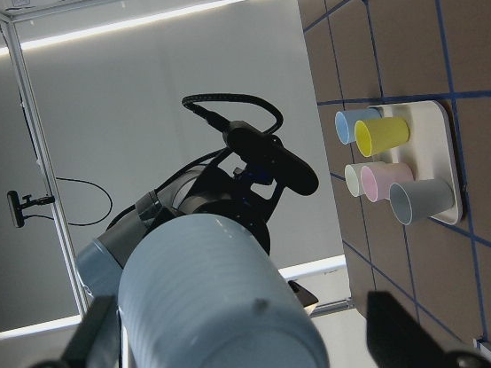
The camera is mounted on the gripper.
1. Estimate the cup at (416, 199)'s real width, not how big it looks in the image. Answer in centimetres. Answer in JSON.
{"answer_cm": 6.4}
